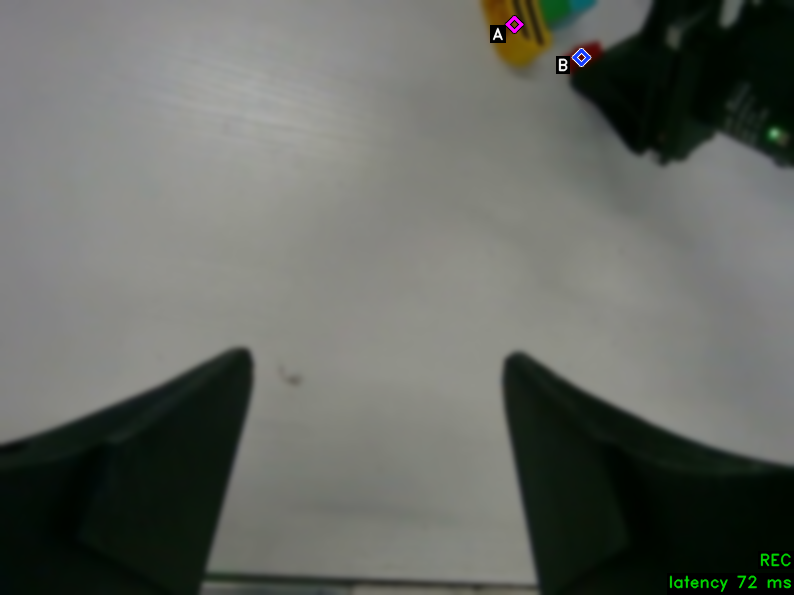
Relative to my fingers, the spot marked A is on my right.
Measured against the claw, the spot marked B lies right.
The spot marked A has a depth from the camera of 289 millimetres.
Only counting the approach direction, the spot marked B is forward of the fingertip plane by 241 millimetres.
